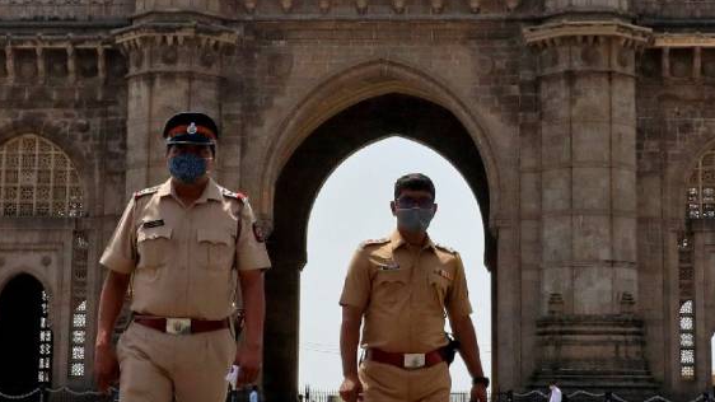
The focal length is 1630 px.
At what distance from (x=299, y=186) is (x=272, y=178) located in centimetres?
617

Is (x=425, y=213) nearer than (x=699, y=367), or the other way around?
(x=425, y=213)

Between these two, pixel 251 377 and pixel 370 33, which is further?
pixel 370 33

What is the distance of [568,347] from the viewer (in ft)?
104

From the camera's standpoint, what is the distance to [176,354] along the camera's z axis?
342 inches

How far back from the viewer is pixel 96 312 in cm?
3400

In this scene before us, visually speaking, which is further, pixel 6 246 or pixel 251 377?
pixel 6 246

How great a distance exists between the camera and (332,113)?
36031 millimetres

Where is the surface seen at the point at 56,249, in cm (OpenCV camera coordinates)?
(-644, 104, 3515)

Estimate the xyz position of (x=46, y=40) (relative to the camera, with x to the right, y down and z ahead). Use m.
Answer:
(-6.62, -3.43, 34.77)

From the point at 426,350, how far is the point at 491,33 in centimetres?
2510

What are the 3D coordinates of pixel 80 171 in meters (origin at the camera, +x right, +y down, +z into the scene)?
(-5.94, -0.65, 35.19)

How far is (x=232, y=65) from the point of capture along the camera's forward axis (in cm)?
3413

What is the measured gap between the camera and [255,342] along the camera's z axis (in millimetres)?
8578

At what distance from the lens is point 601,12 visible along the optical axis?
32679 mm

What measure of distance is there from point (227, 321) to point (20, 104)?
2729 centimetres

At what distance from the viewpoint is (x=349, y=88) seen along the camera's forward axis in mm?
34621

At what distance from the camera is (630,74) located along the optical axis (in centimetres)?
3298

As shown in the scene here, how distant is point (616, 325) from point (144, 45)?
36.4ft

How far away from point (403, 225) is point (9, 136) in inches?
1076

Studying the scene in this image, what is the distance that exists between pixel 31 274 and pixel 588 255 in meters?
12.0
